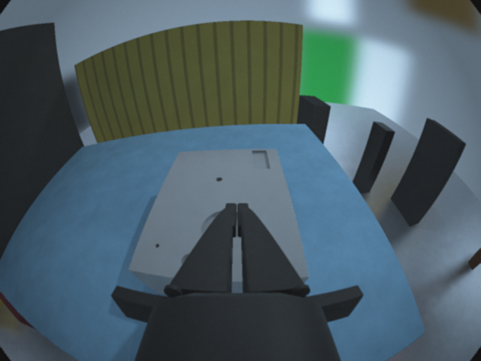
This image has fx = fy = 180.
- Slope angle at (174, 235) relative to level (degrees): 0
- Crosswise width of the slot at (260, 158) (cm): 2
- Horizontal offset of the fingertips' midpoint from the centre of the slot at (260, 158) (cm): 15
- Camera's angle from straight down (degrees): 51
